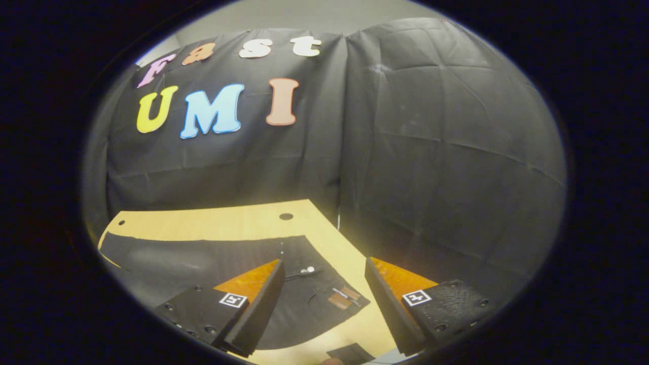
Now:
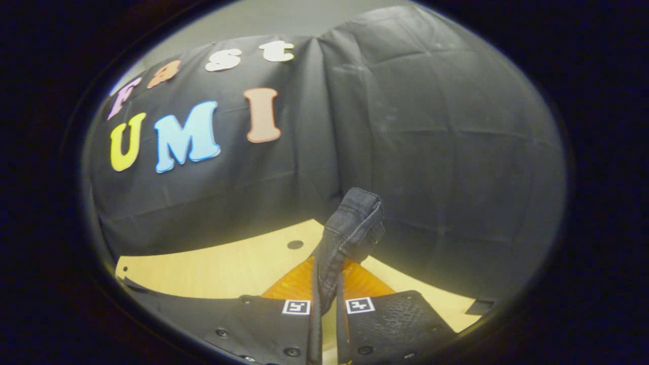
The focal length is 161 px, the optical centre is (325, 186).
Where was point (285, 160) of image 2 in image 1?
[295, 145]
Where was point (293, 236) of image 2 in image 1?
[287, 210]
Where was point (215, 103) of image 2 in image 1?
[242, 86]
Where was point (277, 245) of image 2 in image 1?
[270, 214]
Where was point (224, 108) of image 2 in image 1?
[250, 92]
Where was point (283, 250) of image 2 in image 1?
[274, 219]
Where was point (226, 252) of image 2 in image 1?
[226, 214]
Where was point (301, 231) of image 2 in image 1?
[295, 207]
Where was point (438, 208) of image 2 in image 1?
[417, 210]
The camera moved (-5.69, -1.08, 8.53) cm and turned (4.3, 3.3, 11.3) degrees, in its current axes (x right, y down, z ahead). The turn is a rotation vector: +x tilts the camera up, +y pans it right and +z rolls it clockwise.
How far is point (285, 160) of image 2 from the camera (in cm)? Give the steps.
Match in image 1: (295, 145)
Lens distortion: too large to triangulate
Depth by eye ≈ 71.7 cm
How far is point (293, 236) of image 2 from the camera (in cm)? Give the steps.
Match in image 1: (287, 210)
Lens distortion: too large to triangulate
Depth by eye ≈ 56.0 cm
